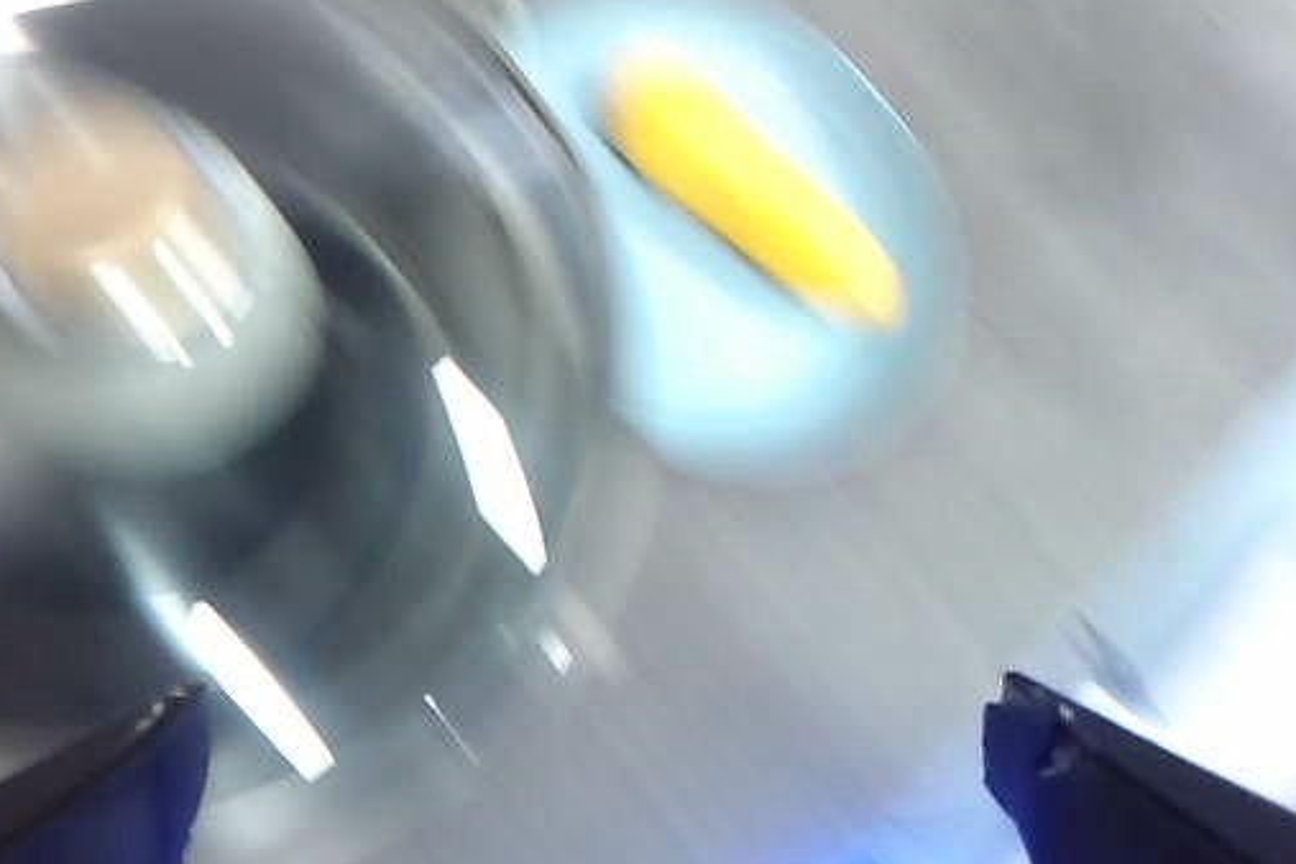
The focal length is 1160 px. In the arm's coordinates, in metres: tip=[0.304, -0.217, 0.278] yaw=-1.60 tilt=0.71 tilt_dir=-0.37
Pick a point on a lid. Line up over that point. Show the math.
Lid: at (103, 251)
Going straight down, the gripper lands at: (379, 806)
Gap right in the image ≈ -0.073 m
Gap up in the image ≈ 0.091 m
Image right, in the arm's axes = (cos(yaw), sin(yaw)) = (cos(-1.60), sin(-1.60)) = (-0.029, -1.000)
Image up, in the arm's axes = (-sin(yaw), cos(yaw)) = (1.000, -0.029)
Move = gap right × image right + gap up × image up = -0.073 × (-0.029, -1.000) + 0.091 × (1.000, -0.029) = (0.093, 0.070) m
Goal = tip + move = (0.304, -0.217) + (0.093, 0.070) = (0.397, -0.147) m
Distance to move = √(0.093² + 0.070²) = 0.116 m
Lined up to begin with (within 0.02 m)? 0.116 ≥ 0.02, so no
